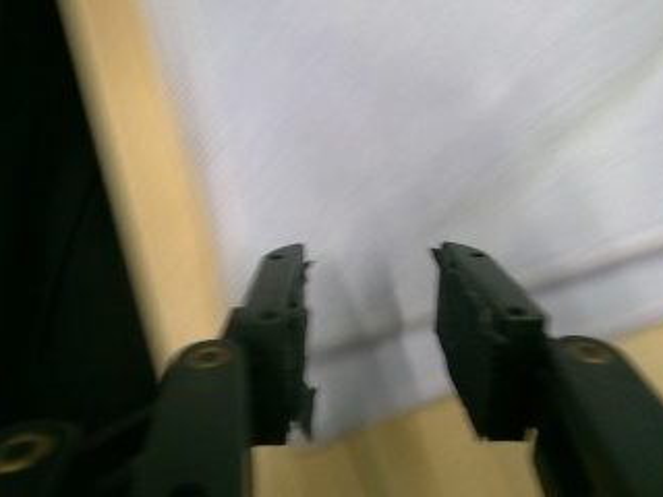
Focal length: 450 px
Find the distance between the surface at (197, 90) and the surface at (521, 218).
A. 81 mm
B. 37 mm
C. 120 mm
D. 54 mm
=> C
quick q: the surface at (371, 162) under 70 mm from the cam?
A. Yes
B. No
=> B
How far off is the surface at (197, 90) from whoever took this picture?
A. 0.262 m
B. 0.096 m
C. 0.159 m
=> C
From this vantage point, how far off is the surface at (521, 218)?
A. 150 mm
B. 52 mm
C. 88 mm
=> A
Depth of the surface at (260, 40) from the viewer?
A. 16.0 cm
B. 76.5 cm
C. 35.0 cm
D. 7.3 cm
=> A
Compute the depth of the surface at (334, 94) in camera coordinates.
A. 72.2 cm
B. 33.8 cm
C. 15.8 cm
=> C
